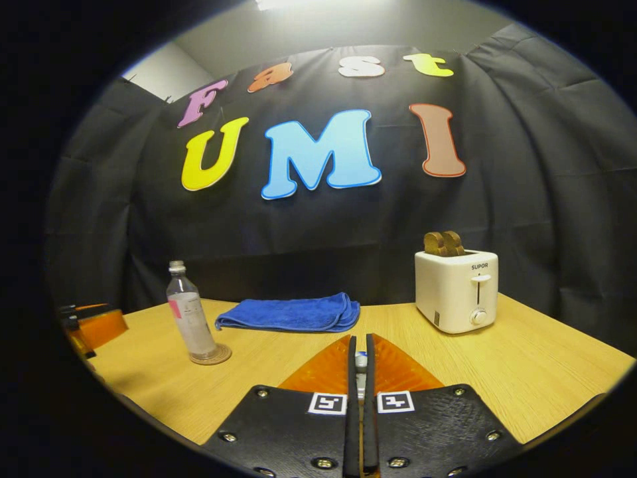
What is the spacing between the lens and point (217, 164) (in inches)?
25.70

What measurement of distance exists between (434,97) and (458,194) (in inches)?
17.17

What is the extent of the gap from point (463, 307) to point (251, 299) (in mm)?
599

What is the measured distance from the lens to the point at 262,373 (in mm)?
269

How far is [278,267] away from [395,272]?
0.334 meters

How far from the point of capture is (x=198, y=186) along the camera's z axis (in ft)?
2.174

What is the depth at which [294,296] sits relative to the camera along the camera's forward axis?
0.604 meters

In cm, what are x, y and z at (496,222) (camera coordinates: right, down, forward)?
(51.8, -6.1, 46.0)

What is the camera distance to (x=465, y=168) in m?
0.490

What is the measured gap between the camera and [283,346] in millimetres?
362

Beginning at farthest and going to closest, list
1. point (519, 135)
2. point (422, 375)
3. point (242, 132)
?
1. point (242, 132)
2. point (519, 135)
3. point (422, 375)

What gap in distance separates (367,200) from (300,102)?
1.640ft

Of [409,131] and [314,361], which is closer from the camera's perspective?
[314,361]

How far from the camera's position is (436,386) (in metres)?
0.062

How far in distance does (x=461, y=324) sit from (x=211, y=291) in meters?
0.752

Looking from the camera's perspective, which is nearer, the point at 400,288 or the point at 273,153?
the point at 400,288

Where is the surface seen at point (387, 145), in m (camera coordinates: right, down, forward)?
(0.190, -0.314, 0.541)

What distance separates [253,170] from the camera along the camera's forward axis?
2.065 ft

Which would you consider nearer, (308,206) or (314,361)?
(314,361)

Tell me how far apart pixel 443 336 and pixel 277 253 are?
1.594 feet

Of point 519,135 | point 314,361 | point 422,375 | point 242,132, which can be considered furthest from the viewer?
point 242,132

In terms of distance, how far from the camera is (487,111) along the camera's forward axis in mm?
438

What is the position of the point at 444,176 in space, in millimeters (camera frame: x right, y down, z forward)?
(354, -212, 505)
